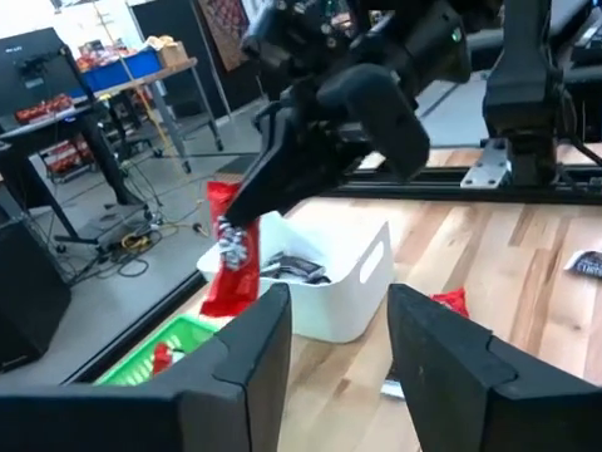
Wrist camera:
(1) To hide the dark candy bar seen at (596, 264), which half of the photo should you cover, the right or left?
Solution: Right
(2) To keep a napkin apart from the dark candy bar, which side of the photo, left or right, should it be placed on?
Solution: Left
